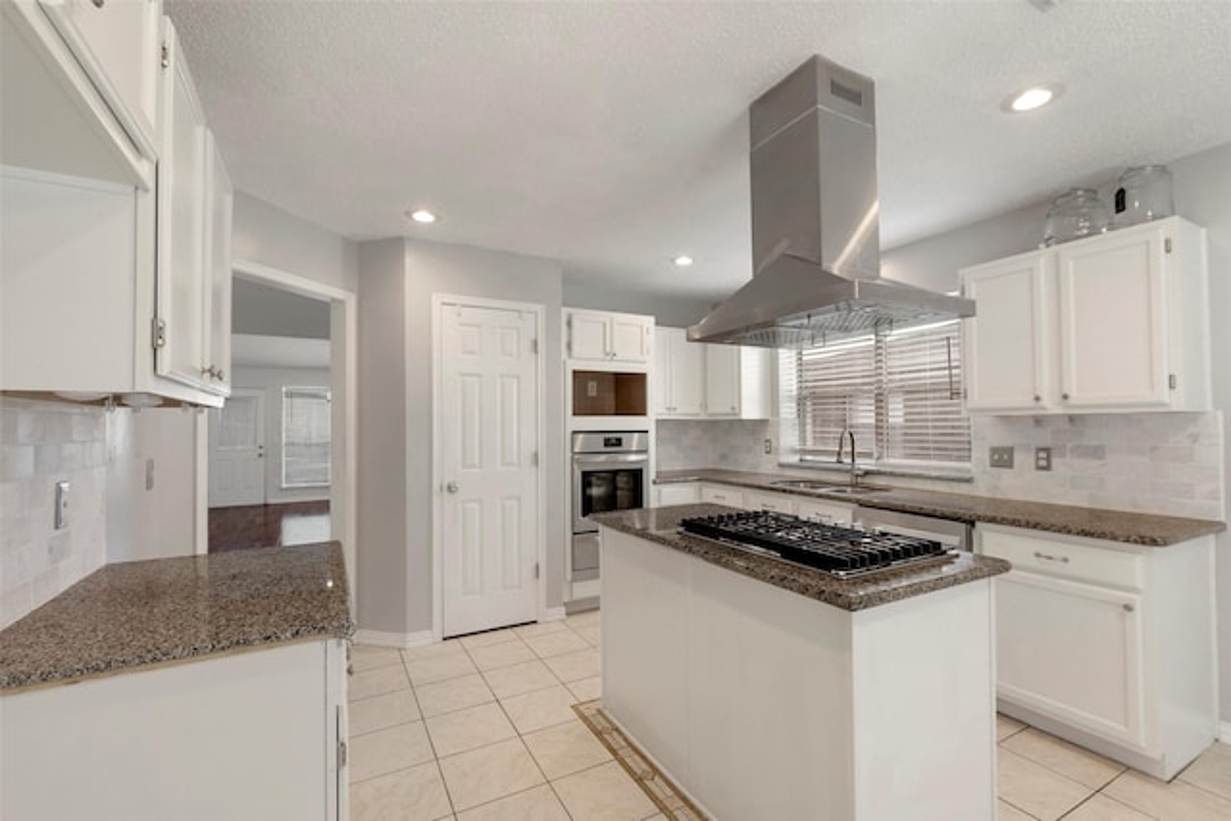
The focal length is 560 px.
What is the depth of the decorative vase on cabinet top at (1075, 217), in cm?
259.6
